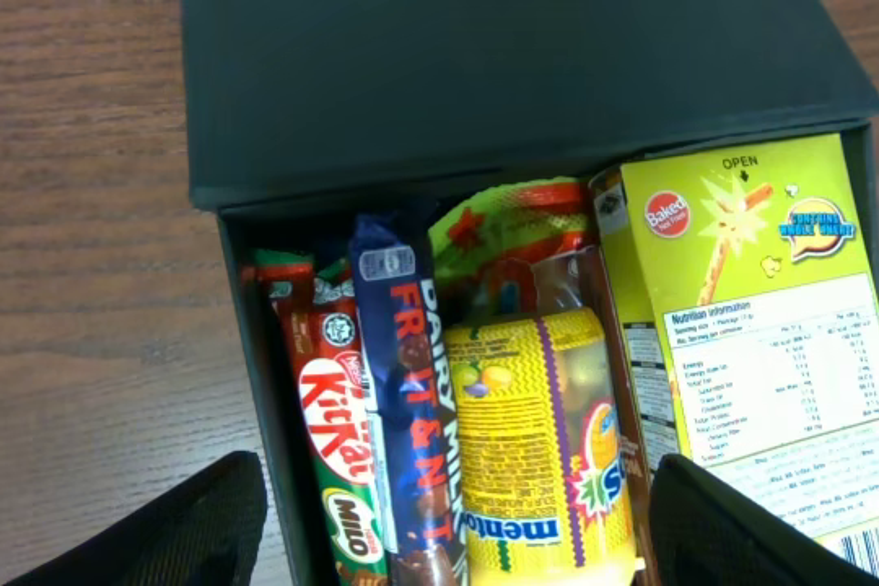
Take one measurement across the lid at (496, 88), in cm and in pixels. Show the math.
Actual size ≈ 19.8 cm
Endpoints: (188, 105), (861, 70)
Apparent size = sqrt((861 - 188)^2 + (105 - 70)^2) = 674 px
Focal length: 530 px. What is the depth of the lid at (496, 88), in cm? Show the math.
Distance = focal length * actual size / apparent size = 530 * 19.8 / 674 = 15.6 cm
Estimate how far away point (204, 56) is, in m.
0.14
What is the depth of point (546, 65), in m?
0.15
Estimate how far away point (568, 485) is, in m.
0.15
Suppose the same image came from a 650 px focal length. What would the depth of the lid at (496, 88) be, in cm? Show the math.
Distance = focal length * actual size / apparent size = 650 * 19.8 / 674 = 19.1 cm
